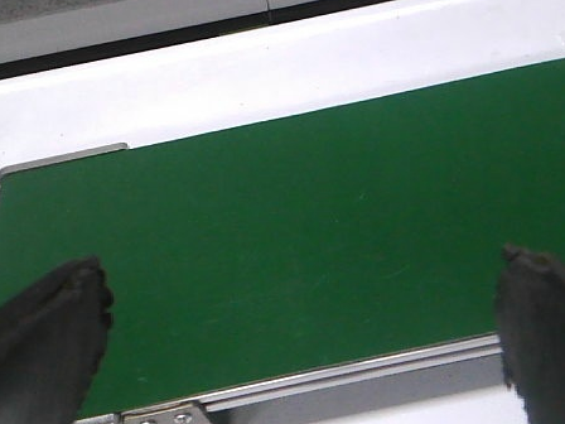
Which has the lower depth value, the surface at (63, 288) or the surface at (148, 13)?
Answer:
the surface at (63, 288)
Estimate how far from the lens the surface at (155, 33) is. (Unit: millimeters)
Answer:
514 millimetres
If you stretched a string from the surface at (360, 119) straight to the surface at (141, 221), how long would it be? (Unit: millimeters)
Answer:
133 millimetres
Say the depth of the surface at (141, 221). (Unit: millimeters)
Answer:
334 millimetres
How far from the camera would you say the surface at (327, 213) is? (Unit: millimeters)
Answer:
317 millimetres
